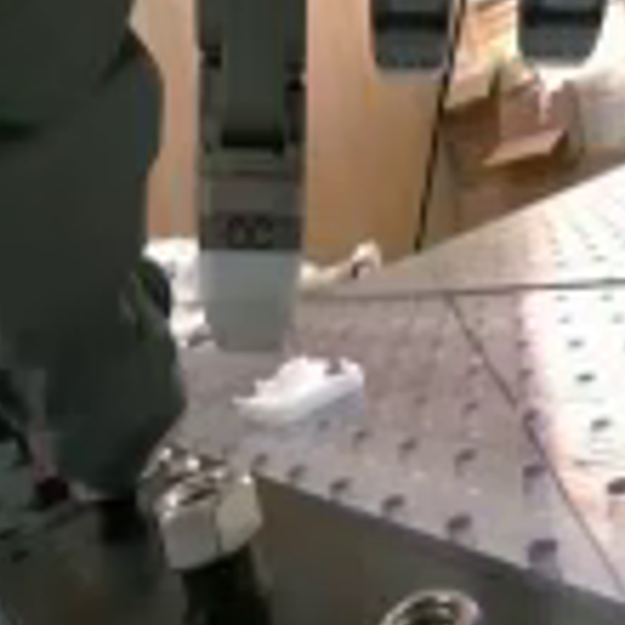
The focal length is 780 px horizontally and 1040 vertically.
The camera is separated from pixel (x=184, y=161) by 9.0 ft.
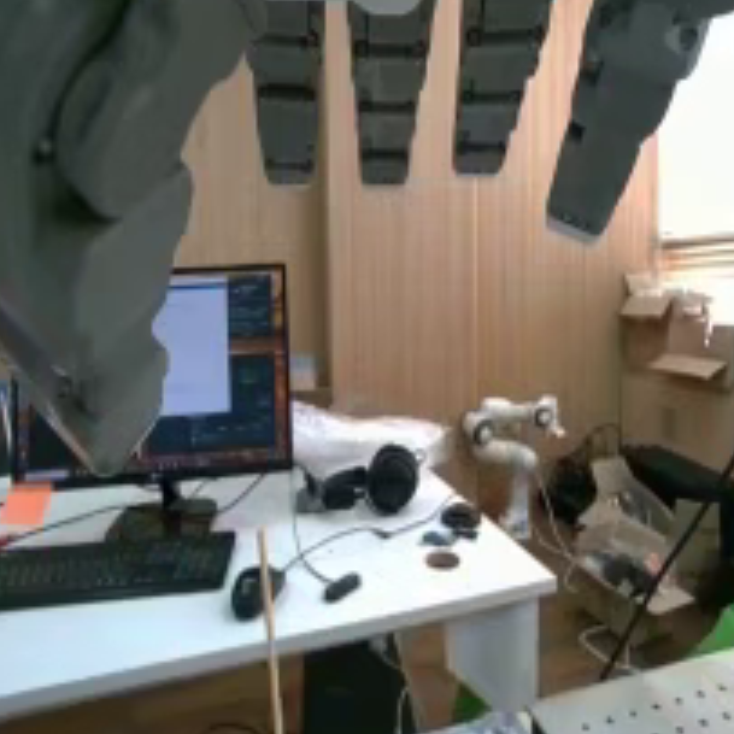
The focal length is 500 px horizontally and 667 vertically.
The camera is separated from pixel (x=598, y=634) by 6.7 ft.
